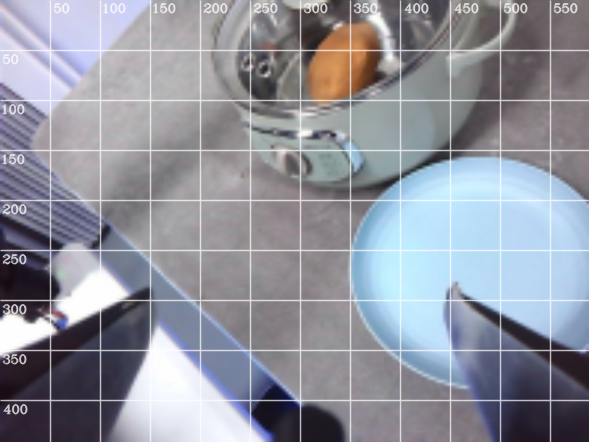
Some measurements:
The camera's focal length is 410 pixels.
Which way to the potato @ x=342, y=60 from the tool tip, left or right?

right

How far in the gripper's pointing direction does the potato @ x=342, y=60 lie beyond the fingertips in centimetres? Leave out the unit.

30.7

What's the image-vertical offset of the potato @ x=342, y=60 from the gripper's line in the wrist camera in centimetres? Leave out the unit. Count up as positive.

7.1

